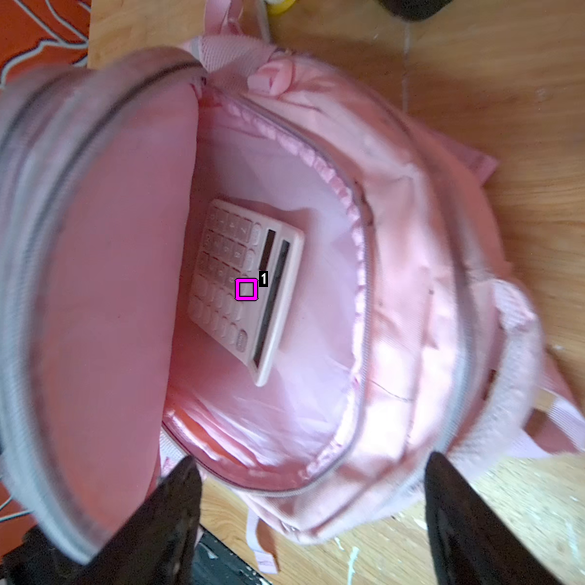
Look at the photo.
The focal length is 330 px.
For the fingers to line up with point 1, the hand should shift 1.8 inches to the left.
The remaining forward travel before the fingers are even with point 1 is 5.9 inches.
